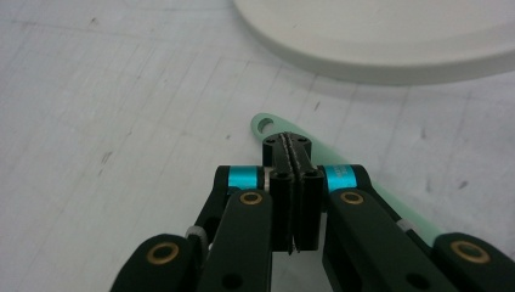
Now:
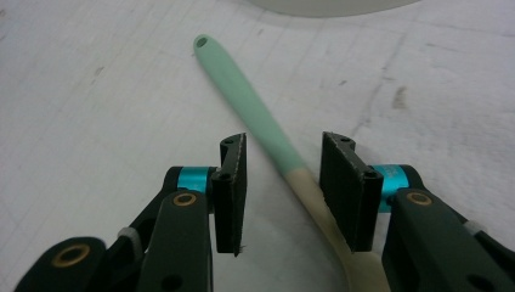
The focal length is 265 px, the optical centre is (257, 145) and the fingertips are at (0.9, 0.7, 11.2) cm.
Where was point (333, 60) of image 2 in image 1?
[437, 149]
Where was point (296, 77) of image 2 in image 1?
[388, 173]
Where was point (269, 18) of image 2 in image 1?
[324, 87]
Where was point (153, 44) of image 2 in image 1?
[172, 122]
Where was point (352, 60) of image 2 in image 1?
[468, 150]
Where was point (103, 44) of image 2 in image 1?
[108, 121]
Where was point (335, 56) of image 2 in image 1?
[439, 144]
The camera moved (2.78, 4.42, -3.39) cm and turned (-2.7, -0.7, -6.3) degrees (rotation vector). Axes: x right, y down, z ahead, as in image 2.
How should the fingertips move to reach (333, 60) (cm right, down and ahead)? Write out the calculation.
Match in image 1: (437, 149)
Lens distortion: small
Without the rotation = (437, 149) rotated by (2.7, 0.7, 6.3) degrees = (441, 157)
Disparity in x = 441 - 333 = 108 px
Pixels from centre = 441 - 257 = 184 px
Depth = (focal length * move right - pixels from centre * move ahead) / disparity = (265 * 2.78 - 184 * (-3.39)) / 108 = (736.7 - (-623.76)) / 108 = 1360.46 / 108 = 12.6 cm
Right of the camera = (x - centre x) * depth / focal length = (333 - 257) * 12.6 / 265 = 3.6 cm
Down from the camera = (y - centre y) * depth / focal length = (60 - 145) * 12.6 / 265 = -4.0 cm
Offset = (right, down, depth) - fingertips = (3.6, -4.0, 12.6) - (0.9, 0.7, 11.2) = (2.7, -4.7, 1.4) cm
Between the fingers? no
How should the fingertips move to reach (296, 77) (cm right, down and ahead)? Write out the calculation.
Match in image 1: (388, 173)
Lens distortion: small
Without the rotation = (388, 173) rotated by (2.7, 0.7, 6.3) degrees = (388, 175)
Disparity in y = 175 - 77 = 98 px
Pixels from centre = 175 - 145 = 30 px
Depth = (focal length * move down - pixels from centre * move ahead) / disparity = (265 * 4.42 - 30 * (-3.39)) / 98 = (1171.3 - (-101.7)) / 98 = 1273 / 98 = 13.0 cm
Right of the camera = (x - centre x) * depth / focal length = (296 - 257) * 13.0 / 265 = 1.9 cm
Down from the camera = (y - centre y) * depth / focal length = (77 - 145) * 13.0 / 265 = -3.3 cm
Offset = (right, down, depth) - fingertips = (1.9, -3.3, 13.0) - (0.9, 0.7, 11.2) = (1.0, -4.0, 1.8) cm
Between the fingers? no
